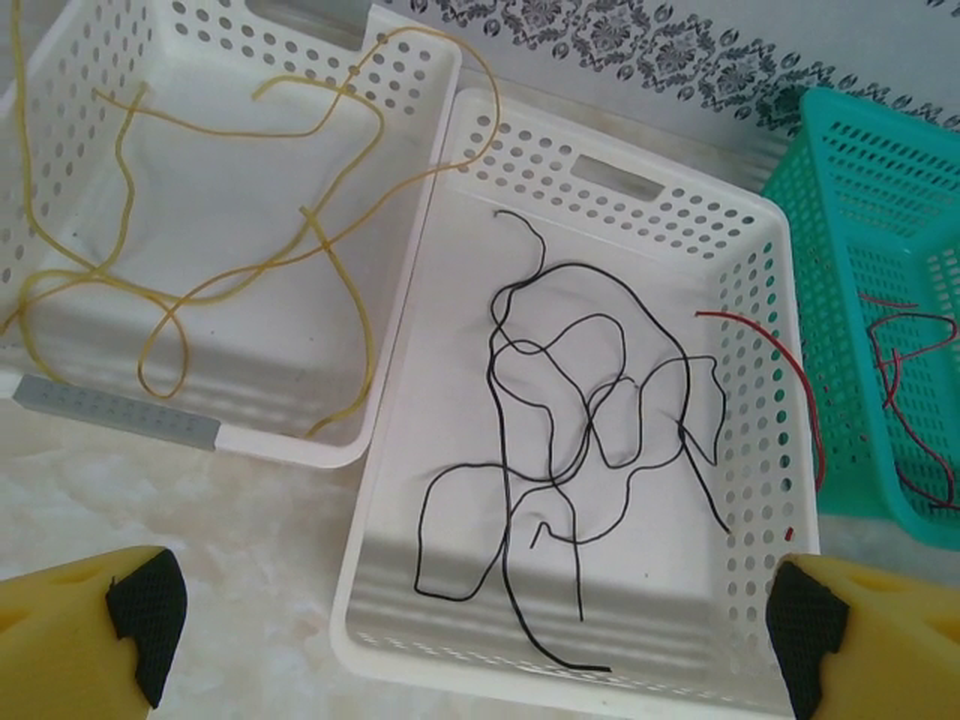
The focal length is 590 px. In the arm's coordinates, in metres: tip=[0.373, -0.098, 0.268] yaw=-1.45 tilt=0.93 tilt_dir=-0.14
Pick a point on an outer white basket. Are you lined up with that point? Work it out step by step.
Outer white basket: pixel (278, 351)
Where the gripper would land if lowered straight down: (334, 614)
Offset right in the picture: about -0.038 m
Offset up in the picture: about 0.148 m
Picture right, in the arm's axes = (cos(yaw), sin(yaw)) = (cos(-1.45), sin(-1.45)) = (0.121, -0.993)
Picture up, in the arm's axes = (-sin(yaw), cos(yaw)) = (0.993, 0.121)
Move = offset right * picture right + offset up * picture up = -0.038 * (0.121, -0.993) + 0.148 * (0.993, 0.121) = (0.142, 0.056) m
Goal = tip + move = (0.373, -0.098) + (0.142, 0.056) = (0.515, -0.042) m
Distance to move = sqrt(0.142^2 + 0.056^2) = 0.153 m
Lined up (within 0.02 m)? 0.153 >= 0.02, so no
